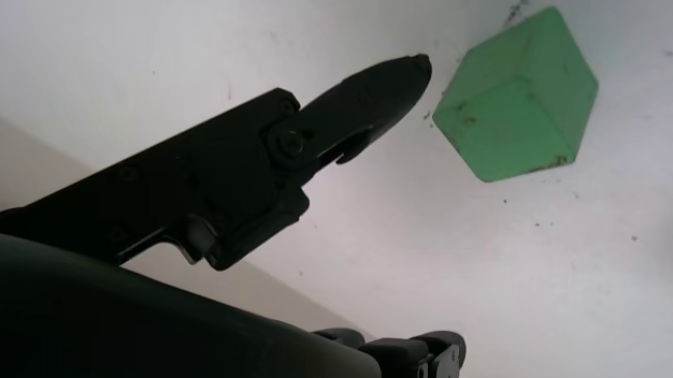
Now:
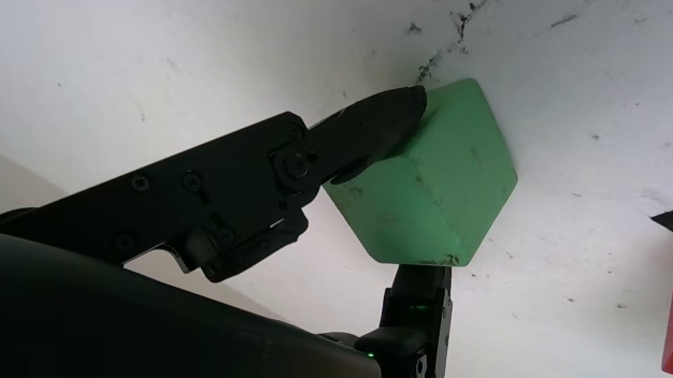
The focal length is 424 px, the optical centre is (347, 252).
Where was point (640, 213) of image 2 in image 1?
out of view
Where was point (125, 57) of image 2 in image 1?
[229, 34]
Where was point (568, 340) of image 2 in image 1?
[628, 288]
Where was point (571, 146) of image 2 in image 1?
[646, 65]
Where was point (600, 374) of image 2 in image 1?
[660, 325]
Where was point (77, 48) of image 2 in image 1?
[184, 32]
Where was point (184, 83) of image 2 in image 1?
[281, 52]
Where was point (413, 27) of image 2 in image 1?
out of view
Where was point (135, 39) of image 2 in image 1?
[244, 14]
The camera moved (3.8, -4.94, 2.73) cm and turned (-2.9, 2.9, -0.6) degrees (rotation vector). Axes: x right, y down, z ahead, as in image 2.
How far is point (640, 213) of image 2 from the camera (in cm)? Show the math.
In image 1: out of view, so can't triangulate
Depth by eye ≈ 16.7 cm
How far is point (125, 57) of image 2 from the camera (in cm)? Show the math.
In image 1: (229, 34)
Lens distortion: small
Without the rotation = (229, 34) rotated by (2.9, -2.9, 0.6) degrees = (204, 1)
Disparity in x = 204 - 125 = 79 px
Pixels from centre = 204 - 347 = -143 px
Depth = (focal length · move right - pixels from centre · move ahead) / disparity = (424 · 3.8 - (-143) · 2.73) / 79 = (1611.2 - (-390.39)) / 79 = 2001.59 / 79 = 25.3 cm
